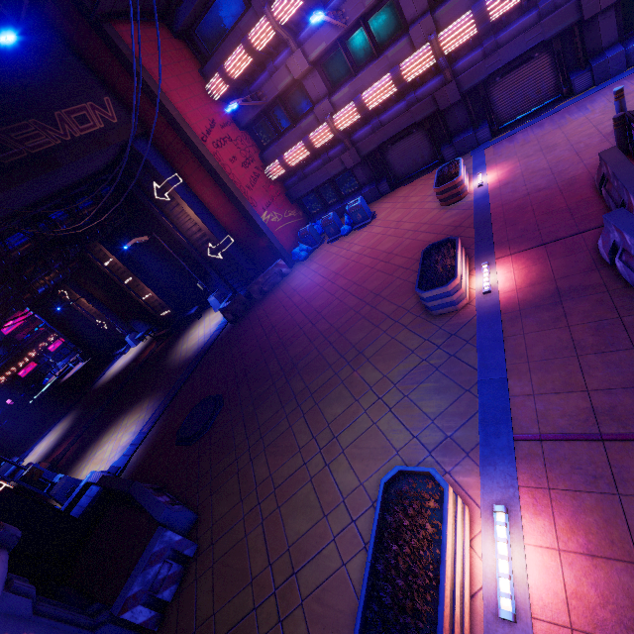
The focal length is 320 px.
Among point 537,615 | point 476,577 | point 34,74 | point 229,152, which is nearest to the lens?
point 537,615

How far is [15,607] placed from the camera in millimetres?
5203

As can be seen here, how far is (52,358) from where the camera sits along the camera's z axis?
50500mm

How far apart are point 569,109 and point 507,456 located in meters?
13.9

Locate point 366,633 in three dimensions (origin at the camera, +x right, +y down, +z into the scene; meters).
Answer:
(0.57, 3.70, 3.70)

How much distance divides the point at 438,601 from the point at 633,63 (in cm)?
1767

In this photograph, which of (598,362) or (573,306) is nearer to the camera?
(598,362)

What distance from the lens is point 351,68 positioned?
14.2 metres

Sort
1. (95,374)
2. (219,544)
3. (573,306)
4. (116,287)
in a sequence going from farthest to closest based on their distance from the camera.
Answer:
(95,374) > (116,287) > (219,544) > (573,306)

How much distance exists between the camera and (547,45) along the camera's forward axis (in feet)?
39.4

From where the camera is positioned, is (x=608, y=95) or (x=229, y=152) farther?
(x=229, y=152)

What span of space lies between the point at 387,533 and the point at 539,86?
17201 millimetres

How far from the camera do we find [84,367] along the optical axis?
37094 mm

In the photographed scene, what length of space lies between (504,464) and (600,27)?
52.3 feet

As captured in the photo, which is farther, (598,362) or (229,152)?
(229,152)

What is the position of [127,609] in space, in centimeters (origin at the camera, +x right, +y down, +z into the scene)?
(-362, 559, 605)

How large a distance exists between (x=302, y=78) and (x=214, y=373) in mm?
14503

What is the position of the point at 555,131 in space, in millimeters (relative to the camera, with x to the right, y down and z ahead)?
(8520, -6642, 11336)

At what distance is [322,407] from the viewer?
26.3 feet

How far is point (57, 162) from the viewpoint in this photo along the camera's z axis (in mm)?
11766

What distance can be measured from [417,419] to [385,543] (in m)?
2.46

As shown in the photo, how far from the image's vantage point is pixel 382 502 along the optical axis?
4617 millimetres

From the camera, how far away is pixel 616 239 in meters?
5.76
